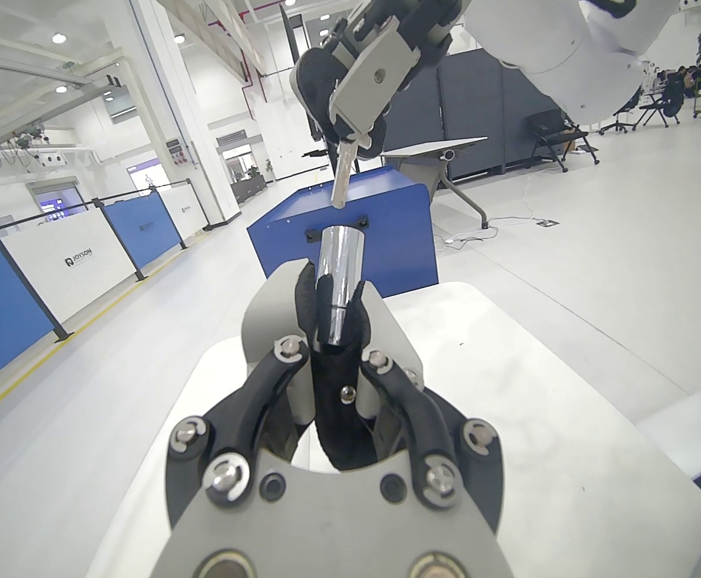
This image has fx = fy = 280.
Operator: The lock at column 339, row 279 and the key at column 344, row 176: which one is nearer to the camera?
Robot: The lock.
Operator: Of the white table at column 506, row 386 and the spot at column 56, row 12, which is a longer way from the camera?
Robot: The spot at column 56, row 12.
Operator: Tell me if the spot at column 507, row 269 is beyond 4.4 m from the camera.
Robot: Nope.
